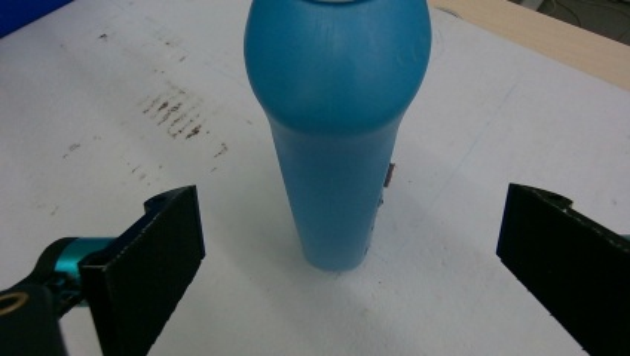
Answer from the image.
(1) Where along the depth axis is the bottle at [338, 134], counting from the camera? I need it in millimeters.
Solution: 81
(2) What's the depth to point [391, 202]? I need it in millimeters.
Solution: 235
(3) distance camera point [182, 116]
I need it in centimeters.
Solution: 28.4
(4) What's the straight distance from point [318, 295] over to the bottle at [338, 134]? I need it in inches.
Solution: 6.0
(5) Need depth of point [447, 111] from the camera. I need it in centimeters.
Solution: 27.3
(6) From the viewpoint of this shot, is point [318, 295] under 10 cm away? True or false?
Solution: False.
